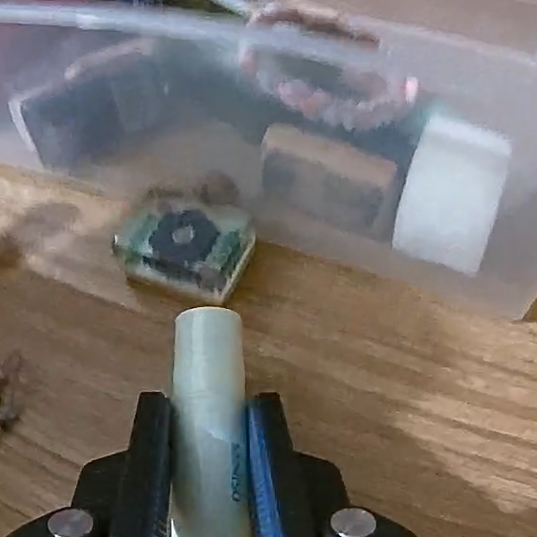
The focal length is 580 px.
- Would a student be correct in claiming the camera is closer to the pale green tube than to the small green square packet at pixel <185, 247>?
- Yes.
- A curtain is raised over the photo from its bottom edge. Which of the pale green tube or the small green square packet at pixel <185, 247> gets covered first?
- The pale green tube.
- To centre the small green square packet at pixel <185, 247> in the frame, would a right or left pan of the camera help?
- Left.
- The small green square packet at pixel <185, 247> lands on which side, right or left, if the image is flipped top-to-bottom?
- Left.
